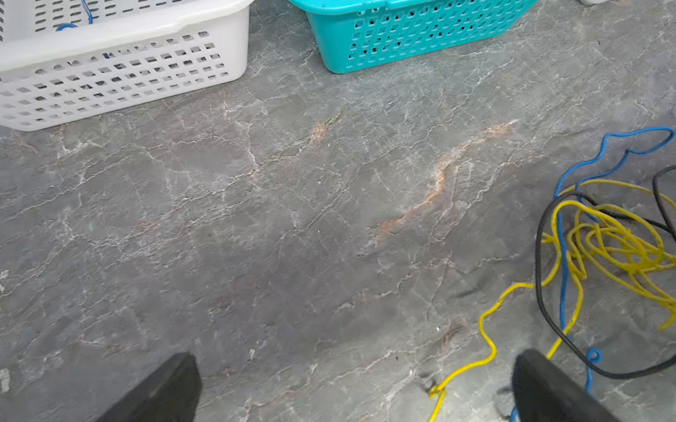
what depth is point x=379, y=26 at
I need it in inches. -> approximately 9.3 inches
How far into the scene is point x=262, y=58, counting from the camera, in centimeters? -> approximately 30.7 centimeters
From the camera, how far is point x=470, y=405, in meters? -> approximately 0.226 meters
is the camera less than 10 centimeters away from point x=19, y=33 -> nope
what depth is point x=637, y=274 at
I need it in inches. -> approximately 9.9 inches
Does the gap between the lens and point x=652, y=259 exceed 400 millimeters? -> nope
